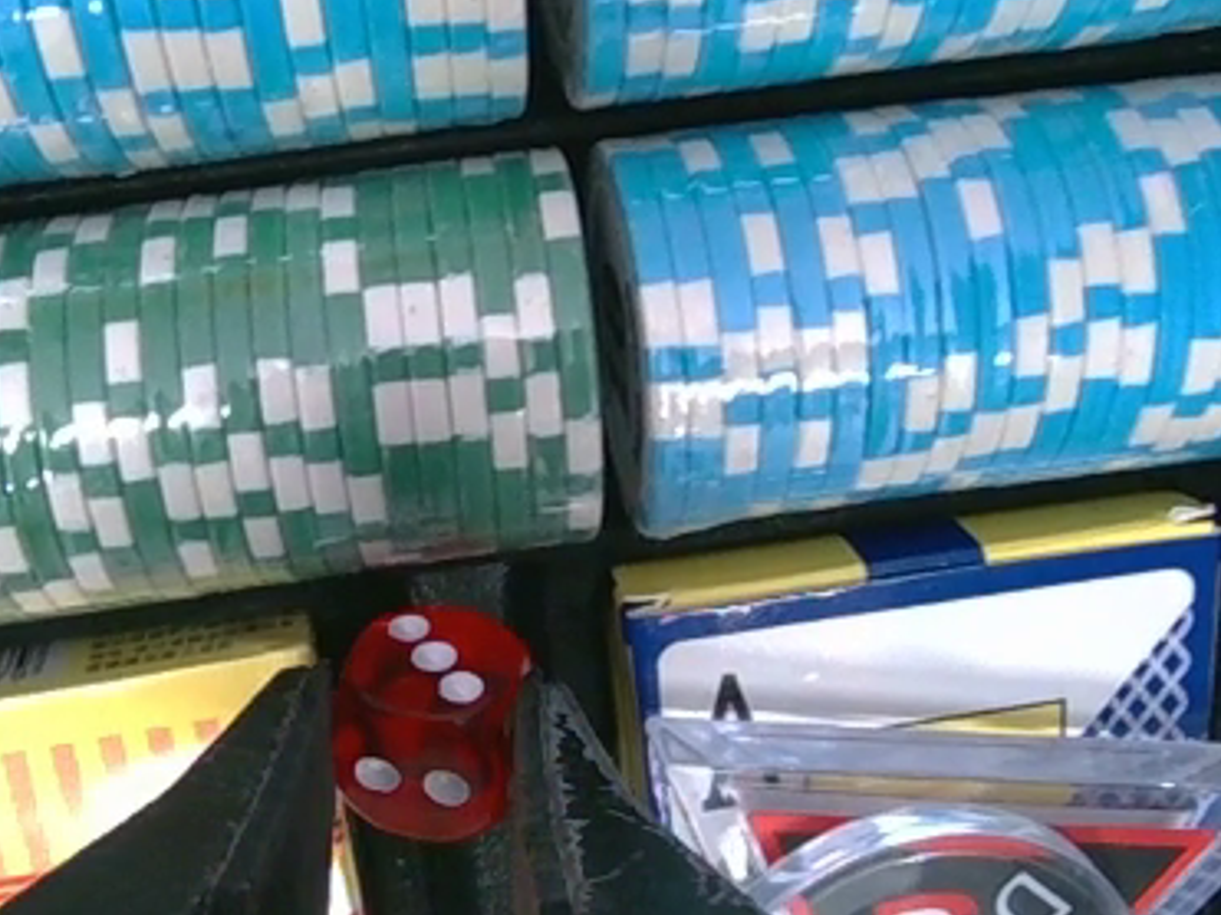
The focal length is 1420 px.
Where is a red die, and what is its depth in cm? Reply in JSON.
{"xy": [432, 669], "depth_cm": 14.9}
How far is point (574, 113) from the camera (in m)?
0.139
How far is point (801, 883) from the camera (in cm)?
14.5
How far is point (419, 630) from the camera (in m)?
0.150
